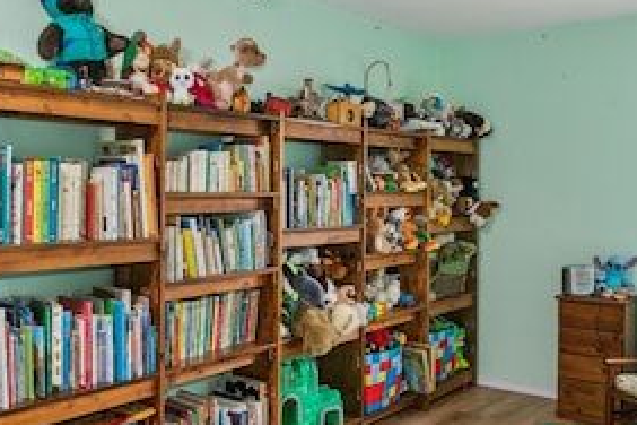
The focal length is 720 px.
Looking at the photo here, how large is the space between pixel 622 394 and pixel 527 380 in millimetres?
1182

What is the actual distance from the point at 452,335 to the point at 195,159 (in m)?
2.25

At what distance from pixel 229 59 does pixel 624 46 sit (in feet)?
7.75

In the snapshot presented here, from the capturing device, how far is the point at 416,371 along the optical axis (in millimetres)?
4259

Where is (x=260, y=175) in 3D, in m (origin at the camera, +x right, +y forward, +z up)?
(-0.25, 3.41, 0.16)

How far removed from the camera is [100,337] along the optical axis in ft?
9.01

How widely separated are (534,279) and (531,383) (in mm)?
701

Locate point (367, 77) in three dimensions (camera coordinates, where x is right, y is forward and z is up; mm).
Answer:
(312, 4501, 809)

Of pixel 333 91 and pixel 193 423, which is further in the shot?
pixel 333 91

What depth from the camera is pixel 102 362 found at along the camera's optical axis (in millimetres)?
2747

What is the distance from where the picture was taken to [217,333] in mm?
3255

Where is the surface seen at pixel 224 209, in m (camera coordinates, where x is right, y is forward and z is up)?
(-0.40, 3.24, 0.01)

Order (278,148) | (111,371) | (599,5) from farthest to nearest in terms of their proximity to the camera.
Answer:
(599,5), (278,148), (111,371)

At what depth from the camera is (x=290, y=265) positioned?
3.65 m

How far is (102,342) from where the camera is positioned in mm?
2751

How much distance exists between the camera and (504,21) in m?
4.47

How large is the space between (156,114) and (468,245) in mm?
2517

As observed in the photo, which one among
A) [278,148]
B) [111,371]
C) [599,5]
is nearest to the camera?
[111,371]

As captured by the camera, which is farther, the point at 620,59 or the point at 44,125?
the point at 620,59

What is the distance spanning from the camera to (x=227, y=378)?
11.7ft

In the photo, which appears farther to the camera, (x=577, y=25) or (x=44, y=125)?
(x=577, y=25)

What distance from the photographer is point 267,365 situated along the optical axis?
11.1 ft

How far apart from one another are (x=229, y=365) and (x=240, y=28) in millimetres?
1641
